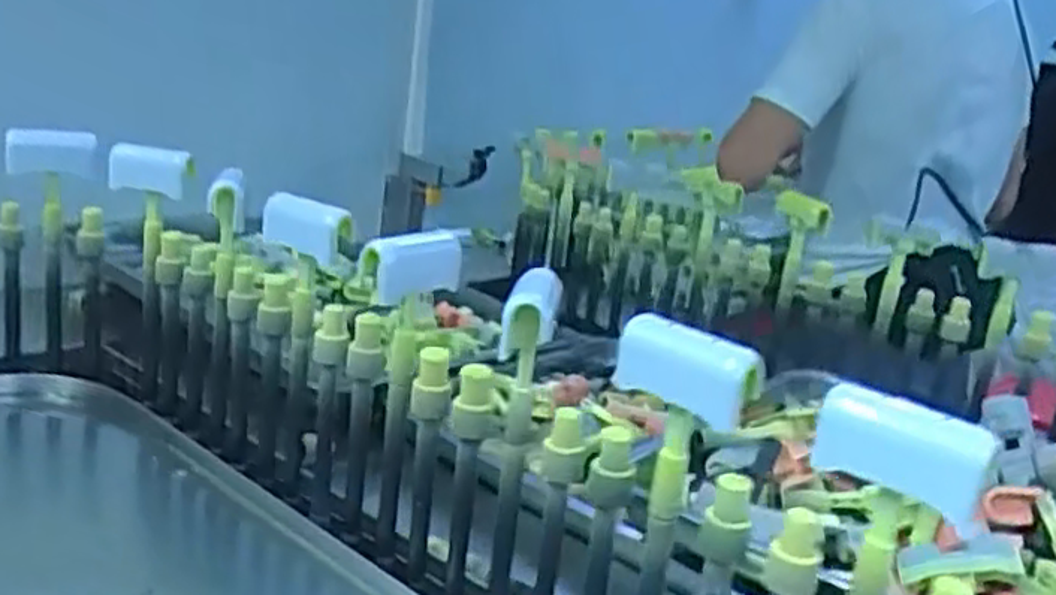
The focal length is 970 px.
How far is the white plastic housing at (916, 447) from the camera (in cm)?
43.2
